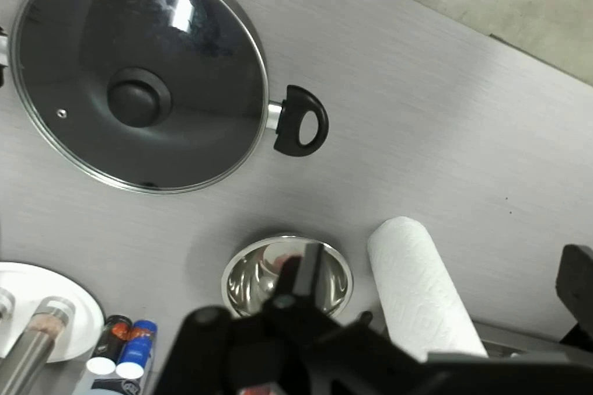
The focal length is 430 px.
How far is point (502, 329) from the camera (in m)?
0.765
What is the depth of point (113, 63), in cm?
44.4
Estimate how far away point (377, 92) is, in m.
0.510
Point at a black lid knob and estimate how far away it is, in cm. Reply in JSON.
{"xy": [135, 104], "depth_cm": 43.8}
